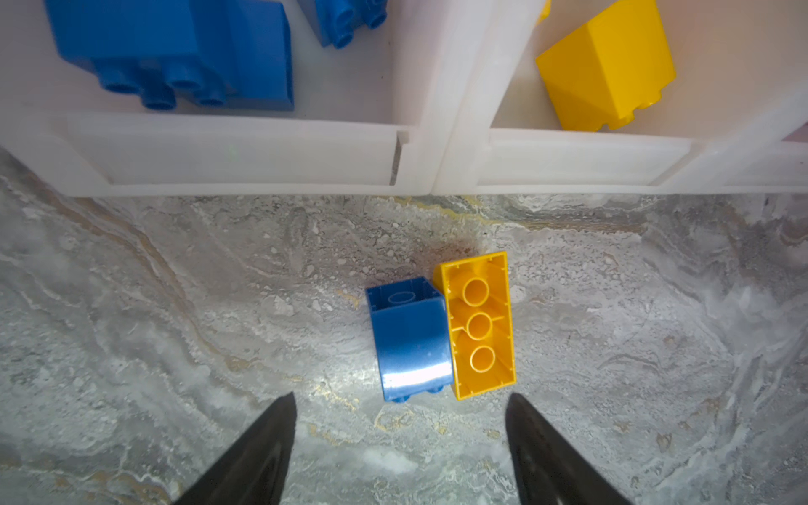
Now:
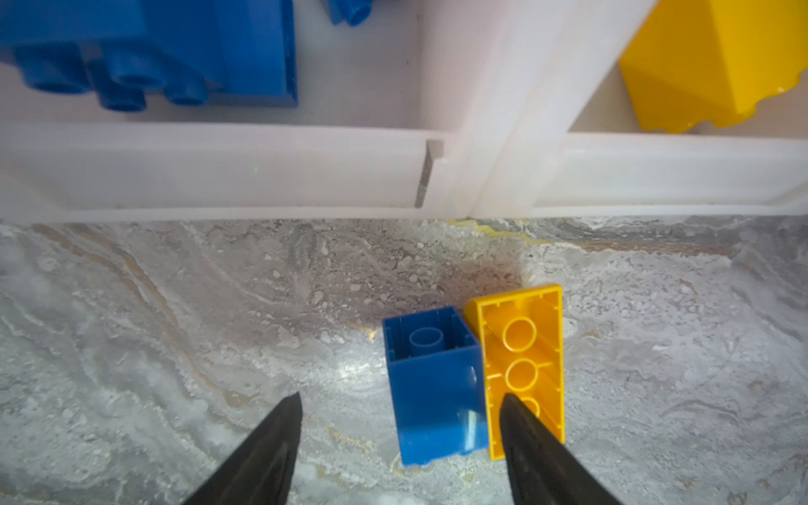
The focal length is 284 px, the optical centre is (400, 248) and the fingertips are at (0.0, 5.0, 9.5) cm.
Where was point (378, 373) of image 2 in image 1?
[363, 336]
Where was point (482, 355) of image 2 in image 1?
[446, 308]
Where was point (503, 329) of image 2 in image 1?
[463, 287]
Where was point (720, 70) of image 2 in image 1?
[604, 87]
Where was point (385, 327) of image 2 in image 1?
[368, 293]
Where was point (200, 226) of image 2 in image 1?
[208, 209]
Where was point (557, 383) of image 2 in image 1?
[508, 332]
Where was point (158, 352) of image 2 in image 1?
[167, 321]
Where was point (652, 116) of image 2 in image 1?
[570, 121]
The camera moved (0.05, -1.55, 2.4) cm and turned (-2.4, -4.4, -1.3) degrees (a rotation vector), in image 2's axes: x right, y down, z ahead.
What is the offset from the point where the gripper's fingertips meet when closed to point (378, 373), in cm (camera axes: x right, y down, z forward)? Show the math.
Match in image 1: (363, 336)
Lens distortion: small
Corrected for the turn = (363, 336) rotated by (2.4, 4.4, 1.3) degrees = (383, 322)
Shift in y = 322 - 373 = -51 px
Pixels from centre = 322 - 248 = 74 px
Depth = (focal length * move down - pixels from centre * move ahead) / shift = (284 * (-1.55) - 74 * 2.4) / (-51) = (-440.2 - 177.6) / (-51) = -617.8 / (-51) = 12.1 cm
Right of the camera: about -0.9 cm
Down from the camera: about 5.0 cm
From the fingertips = (right, down, depth) - fingertips = (-0.9, 5.0, 12.1) - (0.0, 5.0, 9.5) = (-0.9, 0.0, 2.6) cm
Between the fingers? no
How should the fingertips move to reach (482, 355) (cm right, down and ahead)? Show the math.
Match in image 1: (446, 308)
Lens distortion: small
Corrected for the turn = (446, 308) rotated by (2.4, 4.4, 1.3) degrees = (467, 298)
Shift in y = 298 - 355 = -57 px
Pixels from centre = 298 - 248 = 50 px
Depth = (focal length * move down - pixels from centre * move ahead) / shift = (284 * (-1.55) - 50 * 2.4) / (-57) = (-440.2 - 120) / (-57) = -560.2 / (-57) = 9.8 cm
Right of the camera: about 2.8 cm
Down from the camera: about 3.5 cm
From the fingertips = (right, down, depth) - fingertips = (2.8, 3.5, 9.8) - (0.0, 5.0, 9.5) = (2.8, -1.5, 0.3) cm
Between the fingers? maybe
